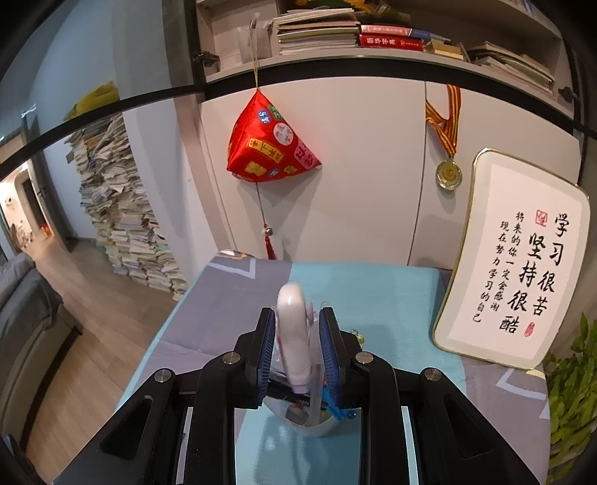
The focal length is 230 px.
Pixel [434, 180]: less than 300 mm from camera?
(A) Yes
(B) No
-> (B) No
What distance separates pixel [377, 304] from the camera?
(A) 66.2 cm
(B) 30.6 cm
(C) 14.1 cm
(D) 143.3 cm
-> (B) 30.6 cm
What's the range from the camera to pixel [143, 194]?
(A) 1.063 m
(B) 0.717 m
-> (B) 0.717 m
